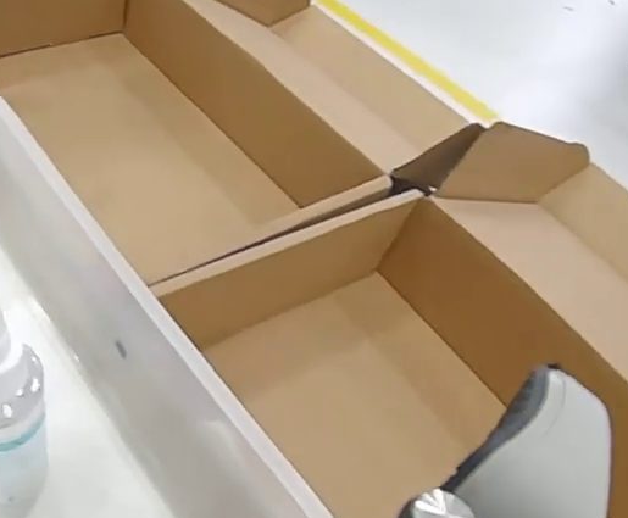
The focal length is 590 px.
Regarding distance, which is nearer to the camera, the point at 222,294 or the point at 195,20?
the point at 222,294

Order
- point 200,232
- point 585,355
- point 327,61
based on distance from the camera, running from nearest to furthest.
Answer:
point 585,355
point 200,232
point 327,61

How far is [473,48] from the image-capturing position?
7.560 feet

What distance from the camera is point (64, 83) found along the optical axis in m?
0.473

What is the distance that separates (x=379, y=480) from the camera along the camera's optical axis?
1.073 ft

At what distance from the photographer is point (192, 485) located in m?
0.260

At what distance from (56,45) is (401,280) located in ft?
1.175

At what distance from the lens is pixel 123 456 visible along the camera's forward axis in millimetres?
284

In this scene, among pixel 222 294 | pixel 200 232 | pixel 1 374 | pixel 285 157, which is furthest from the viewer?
pixel 285 157

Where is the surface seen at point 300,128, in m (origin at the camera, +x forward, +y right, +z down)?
(0.440, -0.013, -0.092)

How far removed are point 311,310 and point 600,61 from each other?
2.520 metres

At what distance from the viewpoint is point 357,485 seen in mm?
321

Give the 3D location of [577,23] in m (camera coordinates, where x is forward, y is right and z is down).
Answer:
(2.764, 1.020, -0.932)

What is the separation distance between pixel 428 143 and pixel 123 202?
31.5cm

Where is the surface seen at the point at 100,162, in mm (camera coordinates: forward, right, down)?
(423, -158, -75)

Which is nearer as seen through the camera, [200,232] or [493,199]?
[200,232]

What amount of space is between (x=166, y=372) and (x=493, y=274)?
0.219 m

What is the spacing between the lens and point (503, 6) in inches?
104.79

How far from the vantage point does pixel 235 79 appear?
1.539 ft

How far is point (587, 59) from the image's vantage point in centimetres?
254.6

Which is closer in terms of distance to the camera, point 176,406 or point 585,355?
point 176,406

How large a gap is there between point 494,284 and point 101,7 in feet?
1.306

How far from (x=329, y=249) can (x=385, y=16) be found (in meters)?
2.083
